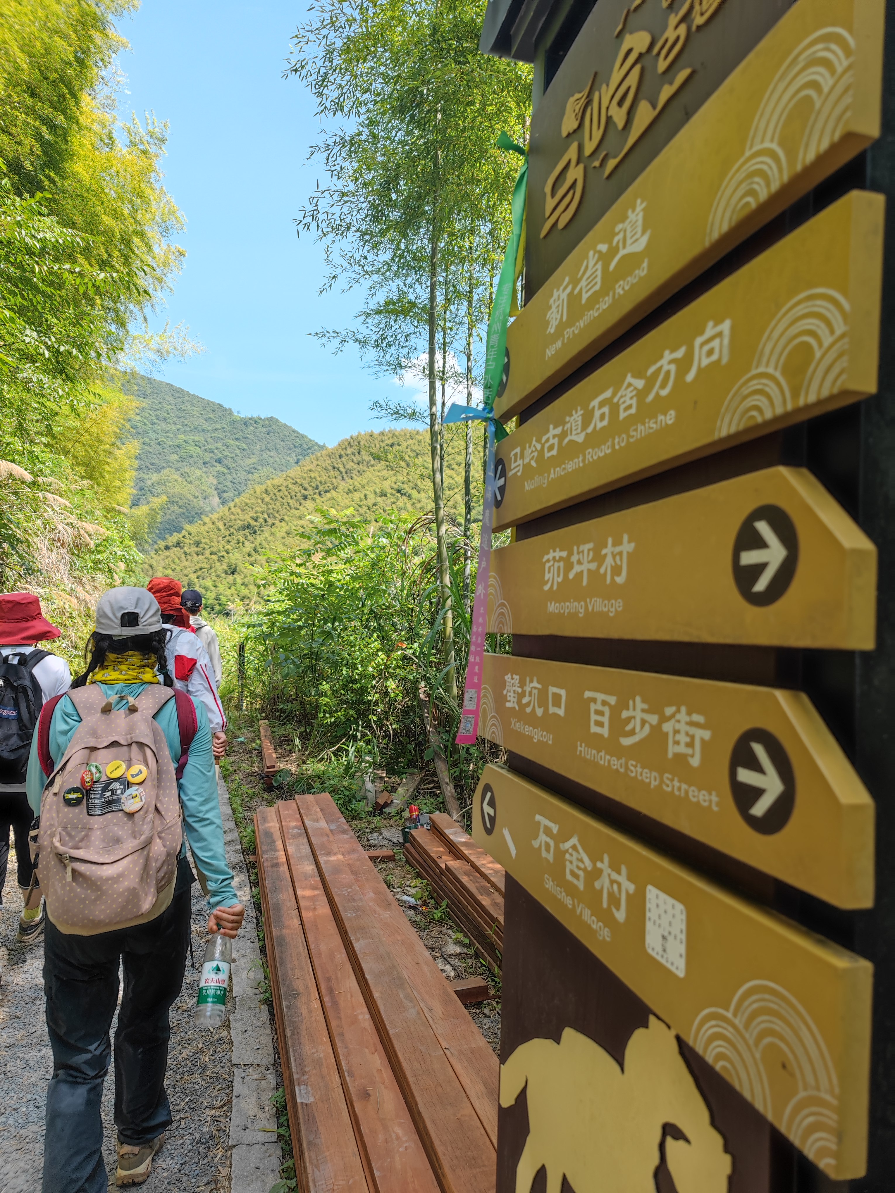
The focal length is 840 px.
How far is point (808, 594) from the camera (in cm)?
70.0
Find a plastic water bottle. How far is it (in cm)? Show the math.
Position in the image: (214, 982)
Edges: (208, 1026), (221, 933)
Span in pixels = sqrt((221 - 208)^2 + (1026 - 933)^2) = 94 px
Real span ≈ 18.9 cm
Distance = focal length * real span / span in pixels = 840 * 18.9 / 94 = 168.9 cm
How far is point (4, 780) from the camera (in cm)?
266.9
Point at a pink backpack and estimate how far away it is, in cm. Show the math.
Position in the image: (110, 816)
Edges: (98, 931), (124, 697)
Span in pixels = sqrt((124 - 98)^2 + (931 - 697)^2) = 235 px
Real span ≈ 45.3 cm
Distance = focal length * real span / span in pixels = 840 * 45.3 / 235 = 161.9 cm
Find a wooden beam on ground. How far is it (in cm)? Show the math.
Position in the image: (420, 975)
Edges: (318, 796), (497, 1137)
Span in pixels = sqrt((497 - 318)^2 + (1137 - 796)^2) = 385 px
Real span ≈ 92.1 cm
Distance = focal length * real span / span in pixels = 840 * 92.1 / 385 = 200.9 cm
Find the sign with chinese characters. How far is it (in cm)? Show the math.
Position in the image: (702, 966)
Edges: (483, 777), (867, 1106)
Span in pixels = sqrt((867 - 483)^2 + (1106 - 777)^2) = 506 px
Real span ≈ 46.7 cm
Distance = focal length * real span / span in pixels = 840 * 46.7 / 506 = 77.5 cm
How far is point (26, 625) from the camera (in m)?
2.79
